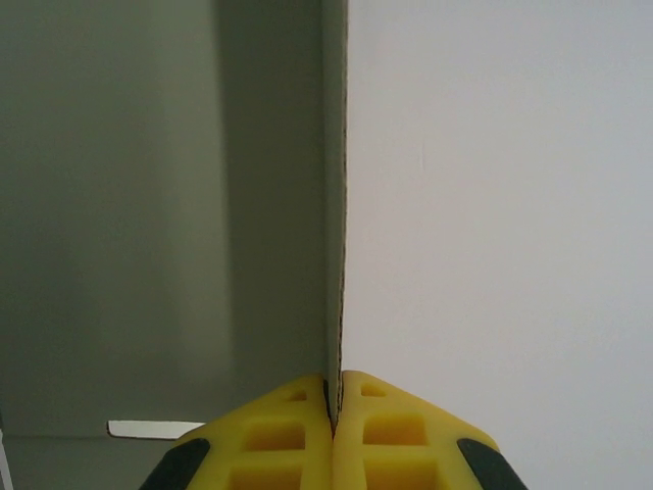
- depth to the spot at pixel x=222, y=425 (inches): 3
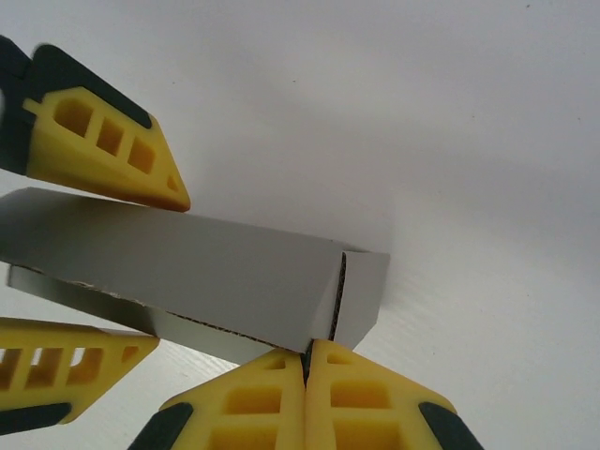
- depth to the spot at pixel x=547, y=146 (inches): 8
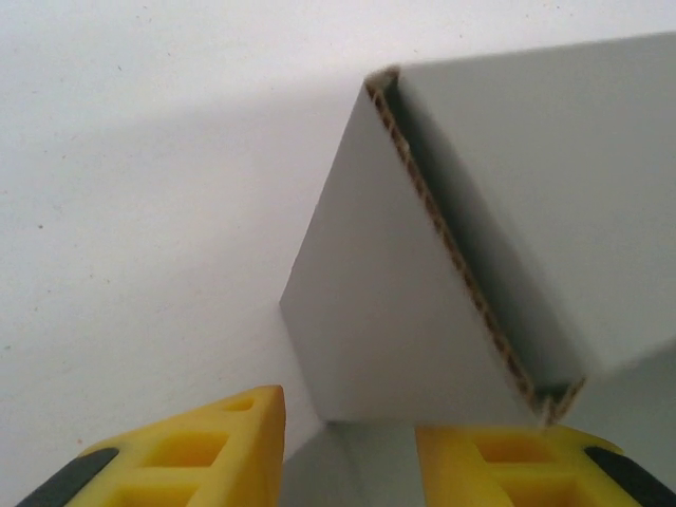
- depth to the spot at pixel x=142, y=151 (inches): 6
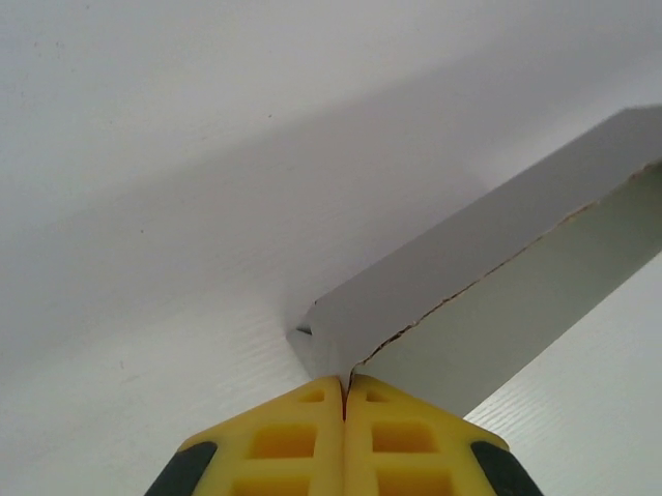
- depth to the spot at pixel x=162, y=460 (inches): 7
